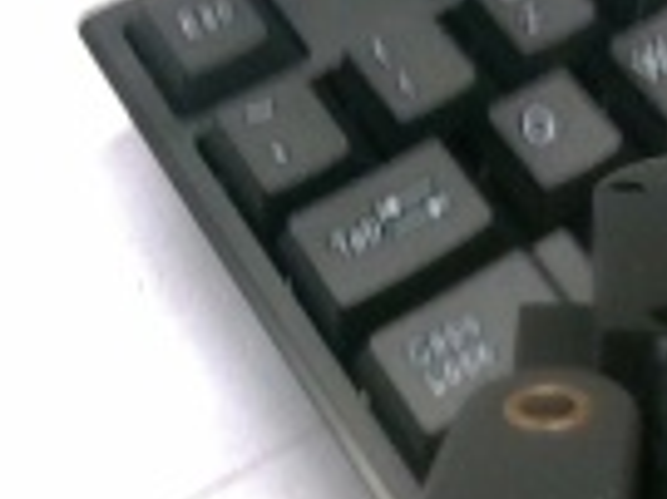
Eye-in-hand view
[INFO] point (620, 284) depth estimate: 0.082 meters
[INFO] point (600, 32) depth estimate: 0.143 meters
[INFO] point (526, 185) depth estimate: 0.132 meters
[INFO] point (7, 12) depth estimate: 0.186 meters
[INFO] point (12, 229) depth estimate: 0.165 meters
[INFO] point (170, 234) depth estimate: 0.161 meters
